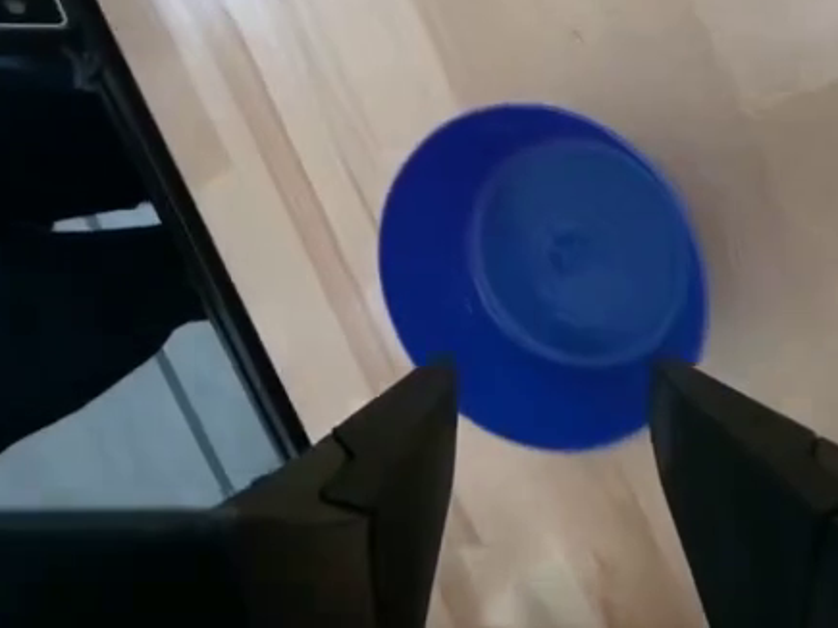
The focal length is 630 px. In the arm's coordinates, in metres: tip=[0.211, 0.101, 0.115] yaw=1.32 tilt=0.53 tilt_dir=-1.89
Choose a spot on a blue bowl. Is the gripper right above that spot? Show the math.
Blue bowl: pixel (542, 270)
Spot straight below the gripper: (717, 233)
Error right in the image ≈ -0.062 m
Error up in the image ≈ -0.022 m
Image right, in the arm's axes = (cos(yaw), sin(yaw)) = (cos(1.32), sin(1.32)) = (0.248, 0.969)
Image up, in the arm's axes = (-sin(yaw), cos(yaw)) = (-0.969, 0.248)
Move = error right × image right + error up × image up = -0.062 × (0.248, 0.969) + (-0.022) × (-0.969, 0.248) = (0.006, -0.066) m
Target = tip + move = (0.211, 0.101) + (0.006, -0.066) = (0.217, 0.035) m
Length of the move = √(0.006² + (-0.066)²) = 0.066 m
Lined up (within 0.02 m)? 0.066 ≥ 0.02, so no
